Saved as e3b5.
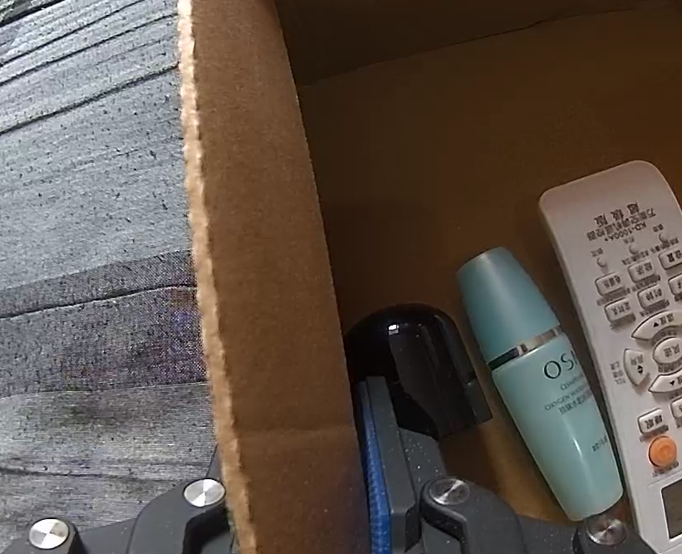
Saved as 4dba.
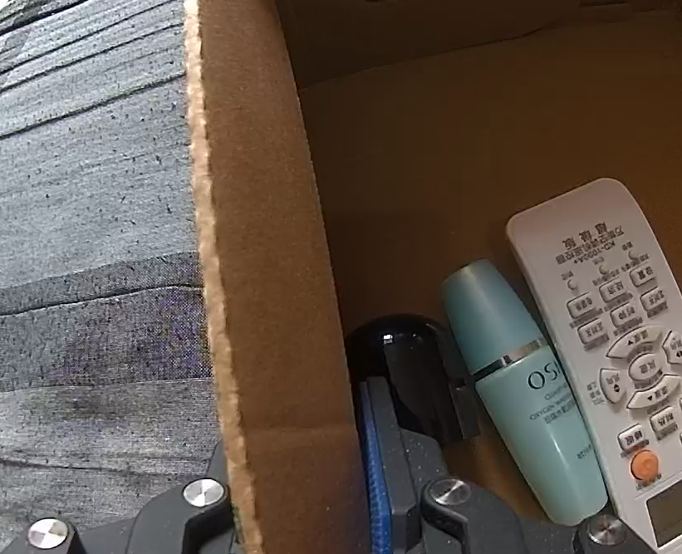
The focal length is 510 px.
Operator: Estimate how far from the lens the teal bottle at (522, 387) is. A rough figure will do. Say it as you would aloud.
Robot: fourteen centimetres
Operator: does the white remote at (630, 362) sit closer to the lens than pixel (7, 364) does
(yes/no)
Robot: yes
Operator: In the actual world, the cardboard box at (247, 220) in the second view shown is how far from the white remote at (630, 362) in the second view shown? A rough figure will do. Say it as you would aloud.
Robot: twelve centimetres
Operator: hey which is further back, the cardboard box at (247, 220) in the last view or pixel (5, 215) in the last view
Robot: pixel (5, 215) in the last view
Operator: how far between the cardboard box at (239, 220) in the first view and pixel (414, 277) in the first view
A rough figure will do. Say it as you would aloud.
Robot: ten centimetres
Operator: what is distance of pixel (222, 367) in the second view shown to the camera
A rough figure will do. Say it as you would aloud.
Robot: seven centimetres
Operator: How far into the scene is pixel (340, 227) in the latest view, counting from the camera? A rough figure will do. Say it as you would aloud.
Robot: nineteen centimetres
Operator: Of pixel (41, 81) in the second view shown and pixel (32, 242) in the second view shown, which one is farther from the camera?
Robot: pixel (41, 81) in the second view shown
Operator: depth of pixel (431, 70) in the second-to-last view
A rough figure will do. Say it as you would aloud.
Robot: twenty centimetres
